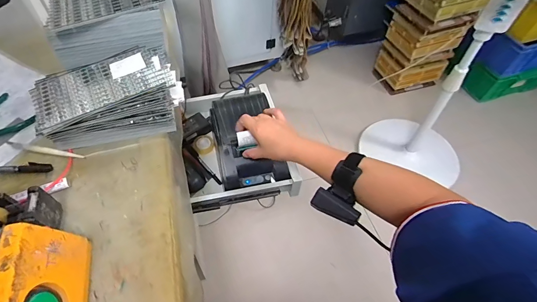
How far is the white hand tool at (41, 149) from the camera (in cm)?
50.2
